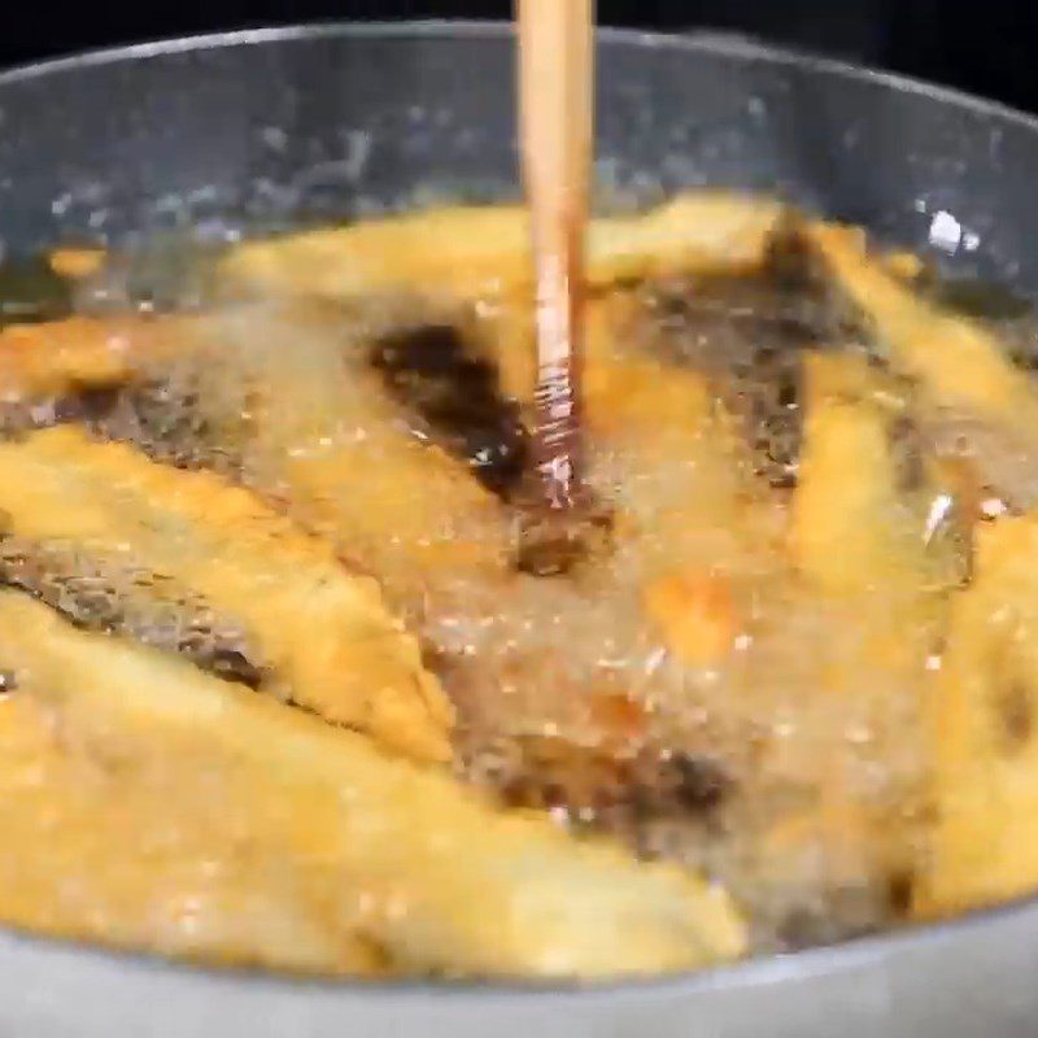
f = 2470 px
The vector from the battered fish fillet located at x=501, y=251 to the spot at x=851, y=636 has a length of 13.0 cm.
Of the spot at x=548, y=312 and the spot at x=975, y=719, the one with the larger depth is the spot at x=548, y=312.
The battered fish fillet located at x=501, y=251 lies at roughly 48.2 cm from the camera.
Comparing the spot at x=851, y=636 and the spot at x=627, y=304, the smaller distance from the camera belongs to the spot at x=851, y=636.
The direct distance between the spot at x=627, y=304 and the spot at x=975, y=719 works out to 13.9 cm.
